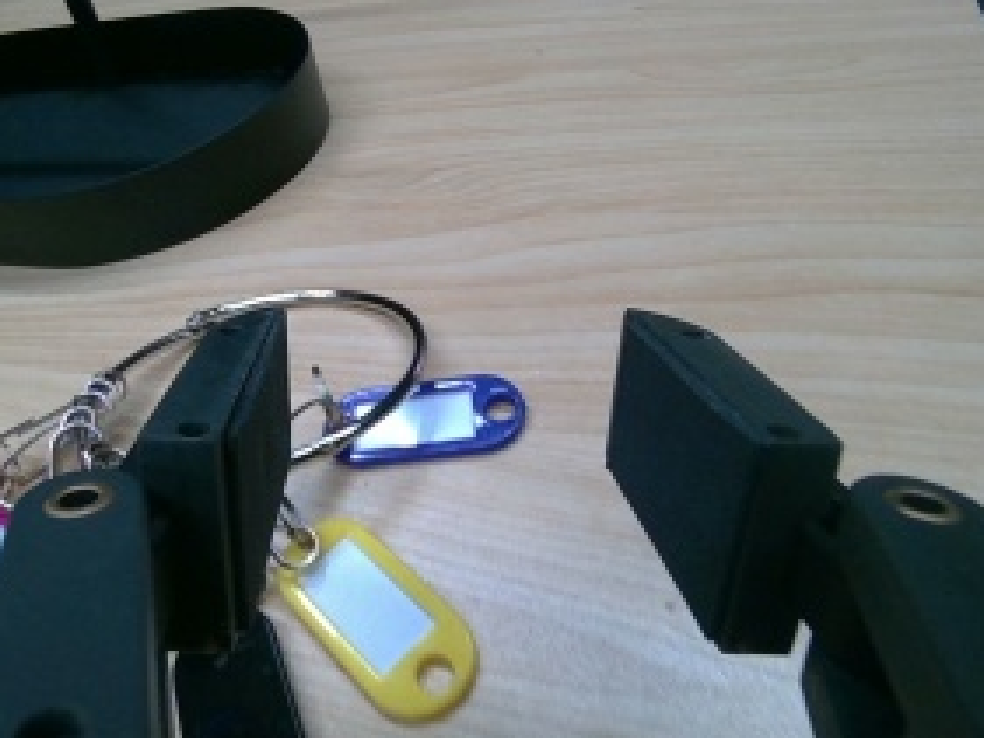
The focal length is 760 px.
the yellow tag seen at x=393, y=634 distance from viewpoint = 14 cm
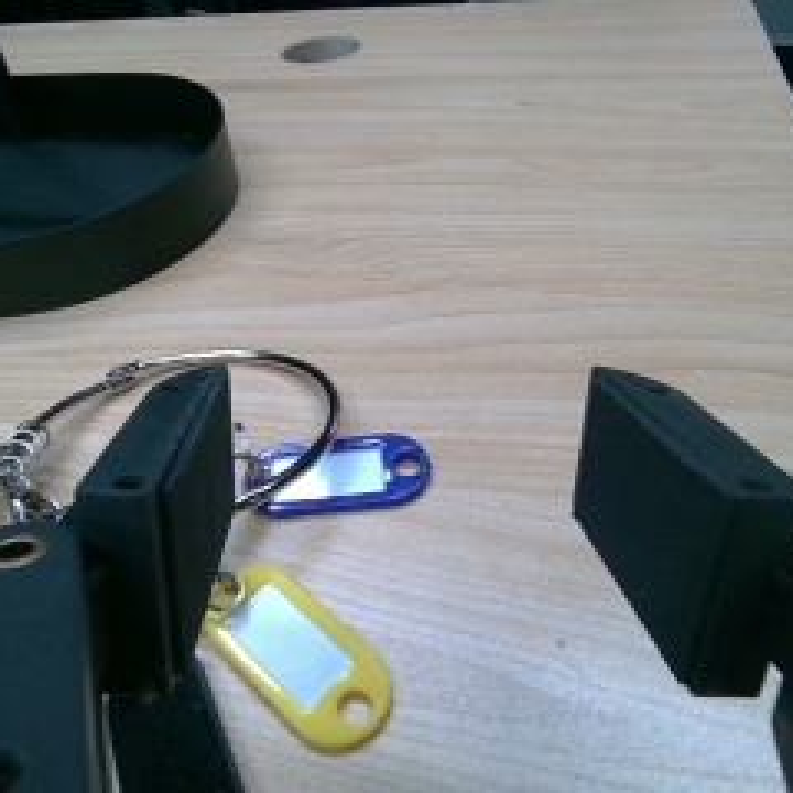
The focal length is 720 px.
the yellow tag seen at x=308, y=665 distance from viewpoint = 15 cm
